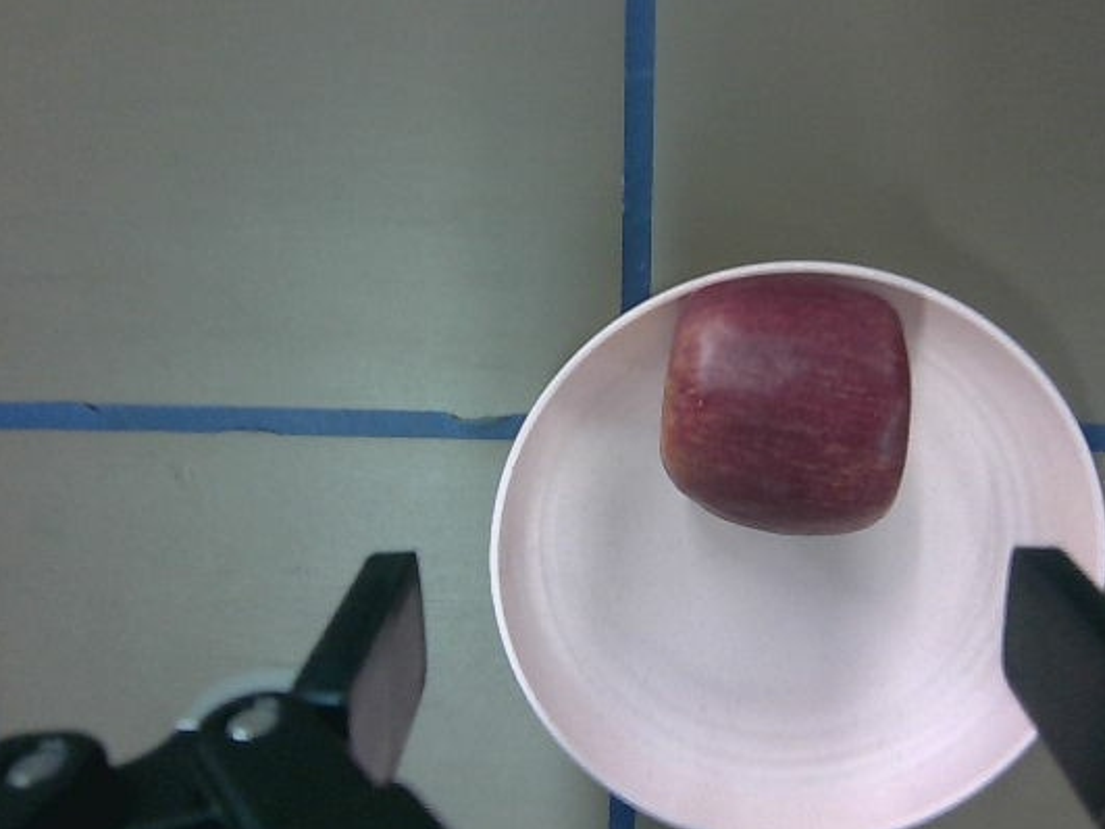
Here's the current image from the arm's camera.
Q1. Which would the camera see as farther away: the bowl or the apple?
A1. the bowl

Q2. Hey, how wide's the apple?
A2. 0.063 m

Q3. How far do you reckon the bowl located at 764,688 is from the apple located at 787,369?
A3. 0.148 m

